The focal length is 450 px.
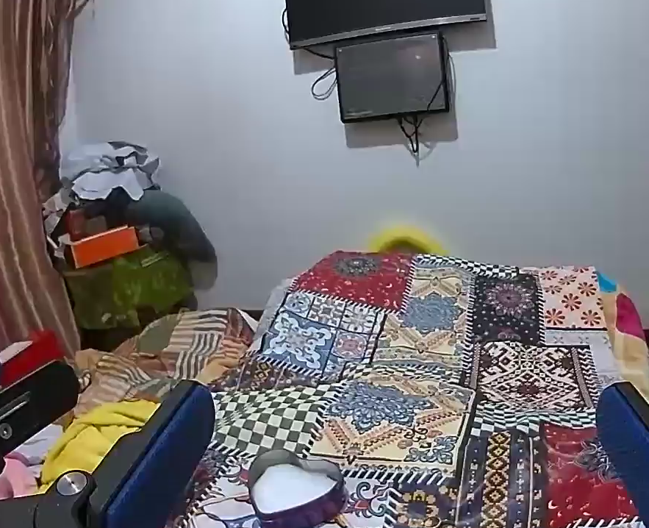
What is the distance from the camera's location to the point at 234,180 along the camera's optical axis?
1.863 metres

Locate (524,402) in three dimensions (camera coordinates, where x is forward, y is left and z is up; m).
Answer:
(0.598, -0.287, -0.206)

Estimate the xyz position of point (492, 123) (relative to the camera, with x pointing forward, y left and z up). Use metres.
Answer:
(1.440, -0.567, 0.491)

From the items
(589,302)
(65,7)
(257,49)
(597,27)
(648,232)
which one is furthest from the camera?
(65,7)

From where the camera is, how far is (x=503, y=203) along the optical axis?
1512mm

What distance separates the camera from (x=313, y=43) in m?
1.522

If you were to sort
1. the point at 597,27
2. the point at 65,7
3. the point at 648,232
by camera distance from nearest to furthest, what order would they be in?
the point at 597,27 → the point at 648,232 → the point at 65,7

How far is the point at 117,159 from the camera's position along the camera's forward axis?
1.717 m

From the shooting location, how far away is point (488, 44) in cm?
135.7

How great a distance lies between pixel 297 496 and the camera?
410 millimetres

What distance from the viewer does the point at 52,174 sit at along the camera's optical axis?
1996mm

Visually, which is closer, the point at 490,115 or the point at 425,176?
the point at 490,115

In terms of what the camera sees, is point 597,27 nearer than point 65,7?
Yes

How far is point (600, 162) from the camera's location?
1334 millimetres

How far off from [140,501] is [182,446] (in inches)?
0.82

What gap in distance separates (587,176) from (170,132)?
1722 millimetres

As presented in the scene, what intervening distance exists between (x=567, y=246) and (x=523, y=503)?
134.3 centimetres

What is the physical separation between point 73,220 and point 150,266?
40.0 cm

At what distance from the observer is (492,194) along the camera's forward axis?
151.7 centimetres

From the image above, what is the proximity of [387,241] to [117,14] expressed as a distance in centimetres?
175.0

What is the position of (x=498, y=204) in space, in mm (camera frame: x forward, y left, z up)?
(1521, -614, 212)

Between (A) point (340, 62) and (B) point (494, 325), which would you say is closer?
(B) point (494, 325)

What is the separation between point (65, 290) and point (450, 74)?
180.5 centimetres
